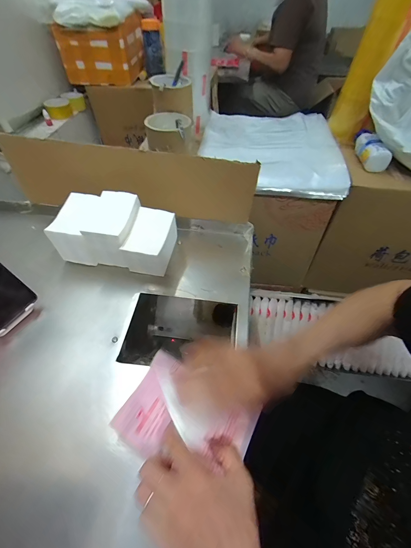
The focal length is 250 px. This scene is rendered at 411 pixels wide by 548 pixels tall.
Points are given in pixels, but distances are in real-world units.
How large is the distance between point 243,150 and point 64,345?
59.3 cm

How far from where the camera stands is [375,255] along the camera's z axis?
2.183ft

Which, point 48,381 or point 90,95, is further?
point 90,95

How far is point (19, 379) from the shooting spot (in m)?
0.424

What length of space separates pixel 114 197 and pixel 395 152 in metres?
0.569

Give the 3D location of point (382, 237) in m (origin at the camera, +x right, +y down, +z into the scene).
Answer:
(0.439, -0.091, 0.629)

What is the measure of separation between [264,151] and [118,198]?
0.379 meters

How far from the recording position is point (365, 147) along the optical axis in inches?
22.39

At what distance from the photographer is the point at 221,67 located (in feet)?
4.554

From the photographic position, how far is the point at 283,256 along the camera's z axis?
2.432 ft

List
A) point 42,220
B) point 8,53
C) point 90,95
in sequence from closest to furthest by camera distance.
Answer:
point 42,220 < point 8,53 < point 90,95

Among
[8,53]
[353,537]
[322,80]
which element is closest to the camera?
[353,537]

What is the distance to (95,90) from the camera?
101.2 centimetres

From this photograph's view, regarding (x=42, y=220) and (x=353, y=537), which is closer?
(x=353, y=537)

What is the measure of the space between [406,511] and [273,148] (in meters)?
0.659

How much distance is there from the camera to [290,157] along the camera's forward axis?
0.582 m

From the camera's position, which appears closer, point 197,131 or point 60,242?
point 60,242

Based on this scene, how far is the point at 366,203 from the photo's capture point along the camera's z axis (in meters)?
0.566

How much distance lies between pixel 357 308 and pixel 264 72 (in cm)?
152.2

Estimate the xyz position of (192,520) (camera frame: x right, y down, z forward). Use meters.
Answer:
(-0.012, 0.223, 0.228)

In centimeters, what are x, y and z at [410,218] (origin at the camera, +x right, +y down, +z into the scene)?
(46.5, -12.5, 57.2)

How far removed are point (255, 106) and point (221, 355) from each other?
1654mm

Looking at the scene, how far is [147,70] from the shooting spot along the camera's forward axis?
1.111 metres
